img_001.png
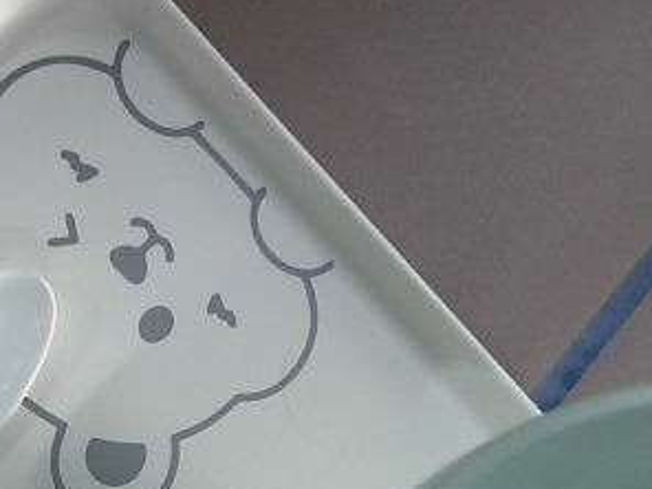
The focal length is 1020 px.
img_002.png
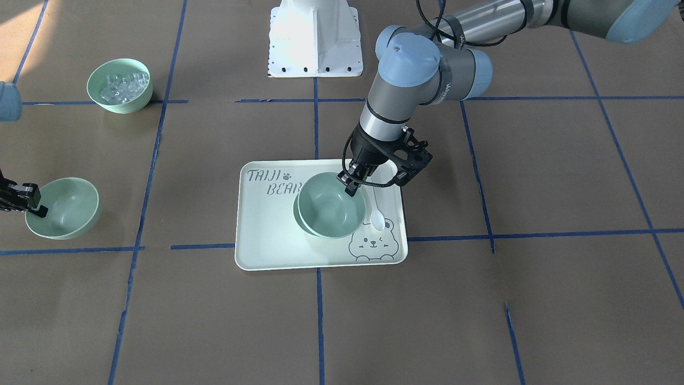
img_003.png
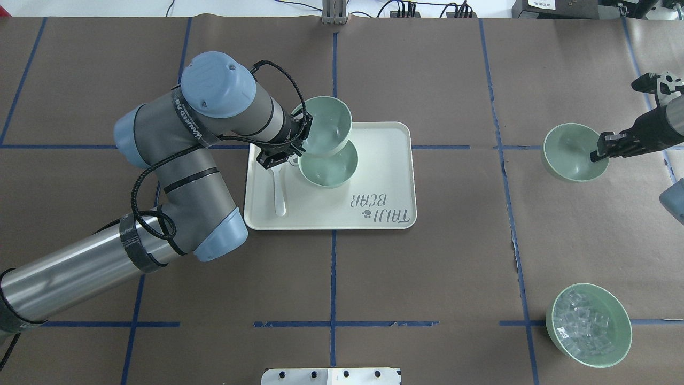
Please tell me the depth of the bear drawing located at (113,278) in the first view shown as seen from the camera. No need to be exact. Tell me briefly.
Close to 265 mm.
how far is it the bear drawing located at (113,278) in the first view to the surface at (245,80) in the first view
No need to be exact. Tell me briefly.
Best guess: 66 mm.
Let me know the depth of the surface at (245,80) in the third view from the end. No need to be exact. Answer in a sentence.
The depth is 284 mm.
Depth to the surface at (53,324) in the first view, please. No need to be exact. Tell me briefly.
Looks like 250 mm.
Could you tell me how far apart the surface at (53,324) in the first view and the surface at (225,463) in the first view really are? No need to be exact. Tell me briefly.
Roughly 64 mm.
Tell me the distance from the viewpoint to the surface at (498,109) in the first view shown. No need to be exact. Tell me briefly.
Roughly 320 mm from the viewpoint.
